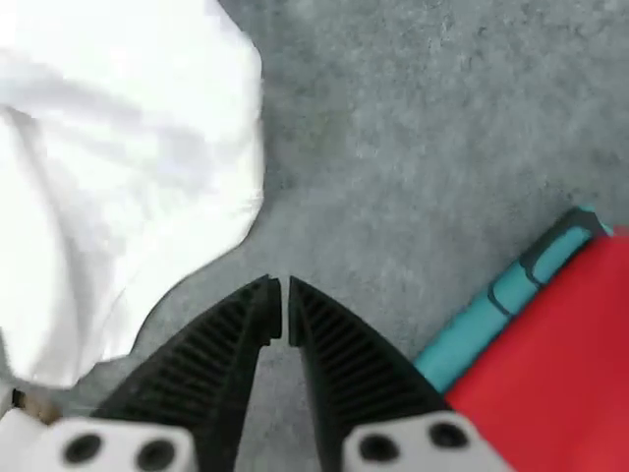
Input: Seen from the camera, which is farther off, point [88, 378] or point [189, 180]?
Output: point [88, 378]
Input: Seen from the camera, which is farther off, point [543, 198] or point [276, 445]?
Output: point [276, 445]
Input: Seen from the camera, which is farther off, point [273, 316] or the white shirt at [108, 187]?
Output: the white shirt at [108, 187]
